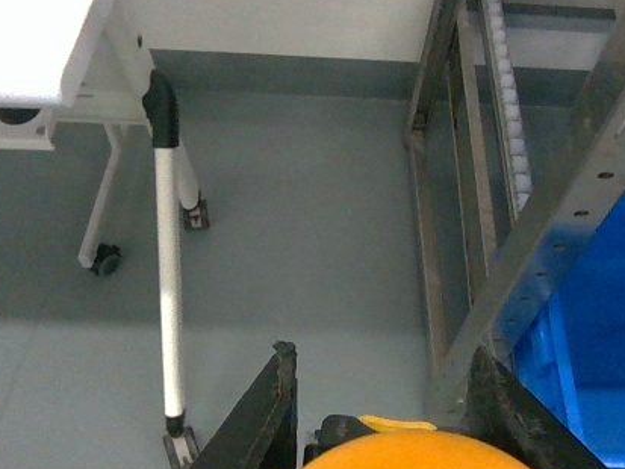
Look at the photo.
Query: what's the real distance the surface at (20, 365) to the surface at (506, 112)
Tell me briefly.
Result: Approximately 92.3 centimetres.
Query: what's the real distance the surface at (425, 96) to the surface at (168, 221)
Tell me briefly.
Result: Approximately 61.7 centimetres.
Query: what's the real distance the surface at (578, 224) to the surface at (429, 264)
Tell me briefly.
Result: Approximately 56.3 centimetres.
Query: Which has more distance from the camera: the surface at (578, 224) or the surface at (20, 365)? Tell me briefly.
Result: The surface at (20, 365).
